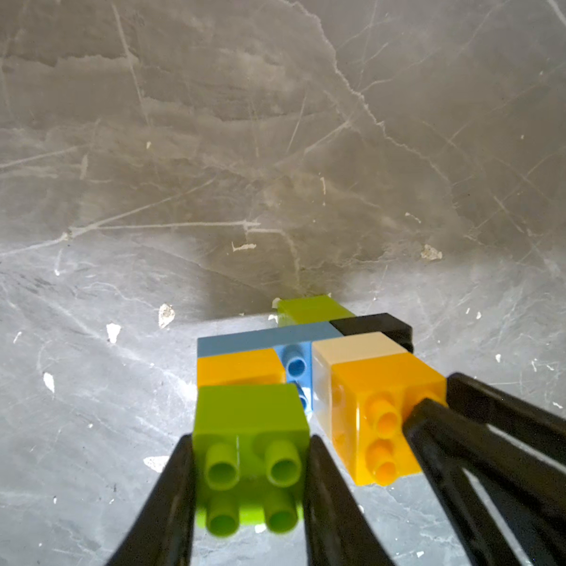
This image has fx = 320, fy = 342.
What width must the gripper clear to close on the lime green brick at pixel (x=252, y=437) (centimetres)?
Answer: ~2.9 centimetres
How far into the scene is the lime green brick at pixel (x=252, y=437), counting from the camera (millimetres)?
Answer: ~83 millimetres
